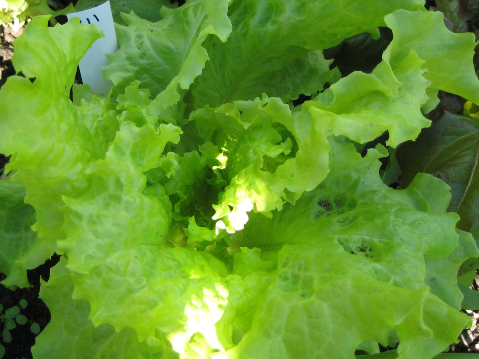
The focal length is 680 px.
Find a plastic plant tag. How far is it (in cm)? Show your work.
Pixel: (98, 47)
Opposite edges: (96, 92), (99, 5)
Apparent size = √((99 − 96)² + (92 − 5)²) = 87 px
True size ≈ 4.8 cm
Distance from the camera = focal length × true size ÷ apparent size = 680 × 4.8 ÷ 87 = 37.5 cm
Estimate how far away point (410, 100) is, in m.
0.291
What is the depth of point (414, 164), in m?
0.376
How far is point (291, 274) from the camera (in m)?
0.296
